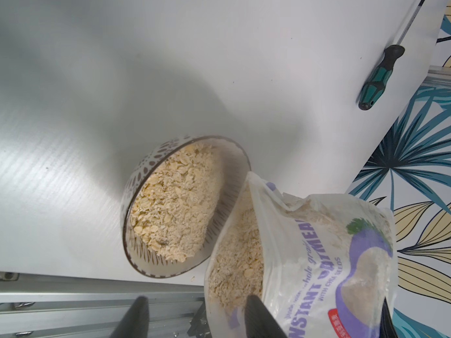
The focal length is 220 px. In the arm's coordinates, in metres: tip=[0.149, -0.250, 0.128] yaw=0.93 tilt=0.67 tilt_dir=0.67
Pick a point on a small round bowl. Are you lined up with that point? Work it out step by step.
Small round bowl: at (149, 264)
Going straight down, the gripper lands at: (105, 175)
Gap right in the image ≈ 0.004 m
Gap up in the image ≈ -0.049 m
Image right, in the arm's axes = (cos(yaw), sin(yaw)) = (cos(0.93), sin(0.93)) = (0.598, 0.802)
Image up, in the arm's axes = (-sin(yaw), cos(yaw)) = (-0.802, 0.598)
Move = gap right × image right + gap up × image up = 0.004 × (0.598, 0.802) + (-0.049) × (-0.802, 0.598) = (0.042, -0.026) m
Goal = tip + move = (0.149, -0.250) + (0.042, -0.026) = (0.191, -0.276) m
Distance to move = √(0.042² + (-0.026)²) = 0.049 m
Lined up (within 0.02 m)? 0.049 ≥ 0.02, so no
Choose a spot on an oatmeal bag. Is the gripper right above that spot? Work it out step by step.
Oatmeal bag: at (306, 252)
Going straight down, the gripper lands at: (105, 175)
Gap right in the image ≈ 0.078 m
Gap up in the image ≈ -0.018 m
Image right, in the arm's axes = (cos(yaw), sin(yaw)) = (cos(0.93), sin(0.93)) = (0.598, 0.802)
Image up, in the arm's axes = (-sin(yaw), cos(yaw)) = (-0.802, 0.598)
Move = gap right × image right + gap up × image up = 0.078 × (0.598, 0.802) + (-0.018) × (-0.802, 0.598) = (0.061, 0.052) m
Goal = tip + move = (0.149, -0.250) + (0.061, 0.052) = (0.210, -0.198) m
Distance to move = √(0.061² + 0.052²) = 0.080 m
Lined up (within 0.02 m)? 0.080 ≥ 0.02, so no
